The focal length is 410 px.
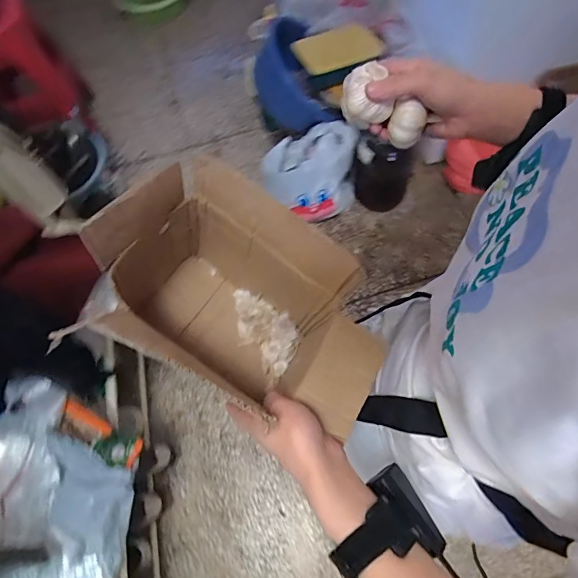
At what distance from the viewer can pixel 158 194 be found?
0.393m

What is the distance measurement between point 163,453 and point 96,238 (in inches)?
39.46

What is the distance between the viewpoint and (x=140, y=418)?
125.2cm

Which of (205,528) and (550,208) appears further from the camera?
(205,528)

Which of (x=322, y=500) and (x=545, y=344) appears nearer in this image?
(x=545, y=344)

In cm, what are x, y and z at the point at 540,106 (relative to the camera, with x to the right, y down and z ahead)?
(23.6, -17.1, 38.5)

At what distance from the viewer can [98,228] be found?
353 millimetres

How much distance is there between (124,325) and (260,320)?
0.215 m

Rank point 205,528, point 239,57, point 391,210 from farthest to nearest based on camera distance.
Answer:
point 239,57
point 391,210
point 205,528

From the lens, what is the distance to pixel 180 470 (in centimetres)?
125.6

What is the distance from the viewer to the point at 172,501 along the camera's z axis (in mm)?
1210

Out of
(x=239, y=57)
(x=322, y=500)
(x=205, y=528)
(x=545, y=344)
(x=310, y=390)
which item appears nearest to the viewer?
(x=545, y=344)

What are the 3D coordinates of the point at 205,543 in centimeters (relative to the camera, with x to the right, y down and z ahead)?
(-24.0, 73.3, 118.4)

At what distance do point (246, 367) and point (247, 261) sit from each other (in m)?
0.136

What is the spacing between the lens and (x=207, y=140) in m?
2.002

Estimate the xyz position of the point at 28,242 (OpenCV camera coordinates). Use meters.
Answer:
(-0.668, -0.120, 1.055)

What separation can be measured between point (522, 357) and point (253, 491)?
1.212 m

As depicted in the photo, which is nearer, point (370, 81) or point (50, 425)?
point (370, 81)

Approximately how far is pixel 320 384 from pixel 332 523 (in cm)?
12.5

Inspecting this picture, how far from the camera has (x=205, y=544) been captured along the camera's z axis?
118.4cm

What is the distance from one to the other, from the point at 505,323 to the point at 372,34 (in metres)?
1.642

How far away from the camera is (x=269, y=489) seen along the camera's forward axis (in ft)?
4.073

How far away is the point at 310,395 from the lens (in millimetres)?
385
